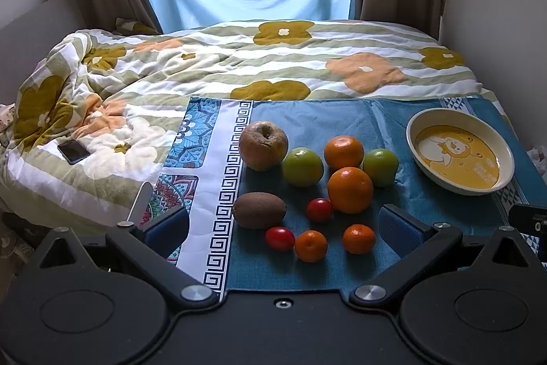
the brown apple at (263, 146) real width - 69 mm.
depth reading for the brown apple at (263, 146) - 404 mm.
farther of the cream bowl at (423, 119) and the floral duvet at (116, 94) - The floral duvet.
